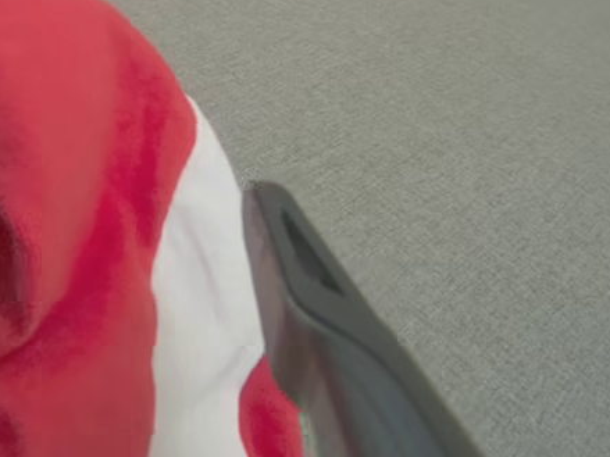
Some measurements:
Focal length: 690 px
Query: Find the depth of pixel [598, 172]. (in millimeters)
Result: 355
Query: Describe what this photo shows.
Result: A blurry dark gray gripper finger reaches in from the bottom edge, close to a soft red and white piece of fabric on the left. Behind them is a plain gray, finely textured surface.
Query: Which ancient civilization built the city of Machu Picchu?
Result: The Inca
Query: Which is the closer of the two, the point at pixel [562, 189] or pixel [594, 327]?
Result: pixel [594, 327]
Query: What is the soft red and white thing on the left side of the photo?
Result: A piece of plush fabric
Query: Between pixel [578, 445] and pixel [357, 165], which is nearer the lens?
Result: pixel [578, 445]
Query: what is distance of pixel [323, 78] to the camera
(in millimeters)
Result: 321
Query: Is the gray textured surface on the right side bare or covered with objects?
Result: Mostly bare
